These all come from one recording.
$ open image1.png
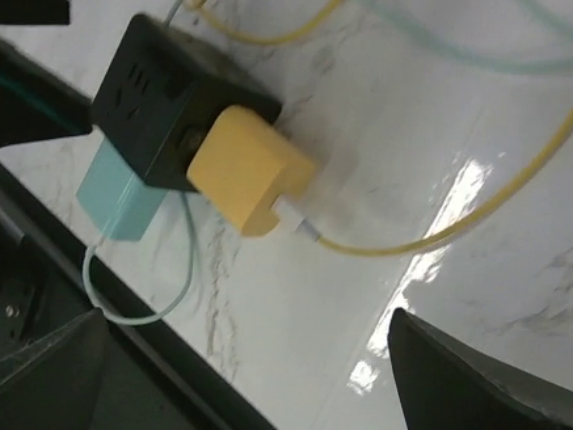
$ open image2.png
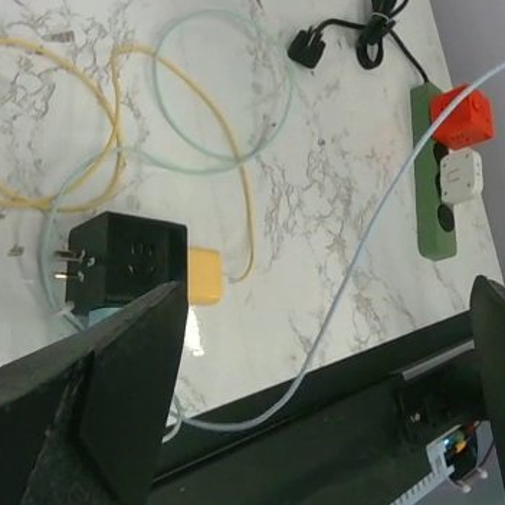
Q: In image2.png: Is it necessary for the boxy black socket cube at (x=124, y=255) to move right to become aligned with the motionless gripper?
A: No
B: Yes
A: B
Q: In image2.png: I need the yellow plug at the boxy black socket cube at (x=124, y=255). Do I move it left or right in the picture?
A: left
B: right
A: A
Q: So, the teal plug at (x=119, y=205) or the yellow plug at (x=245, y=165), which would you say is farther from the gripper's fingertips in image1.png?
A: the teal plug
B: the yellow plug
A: A
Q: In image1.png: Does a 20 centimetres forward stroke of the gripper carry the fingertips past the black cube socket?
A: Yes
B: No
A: A
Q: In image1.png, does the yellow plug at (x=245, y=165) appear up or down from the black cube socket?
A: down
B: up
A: A
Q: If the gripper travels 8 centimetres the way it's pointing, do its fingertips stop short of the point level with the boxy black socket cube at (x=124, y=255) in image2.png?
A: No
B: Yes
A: B
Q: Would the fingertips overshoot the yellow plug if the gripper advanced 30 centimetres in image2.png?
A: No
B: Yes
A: B
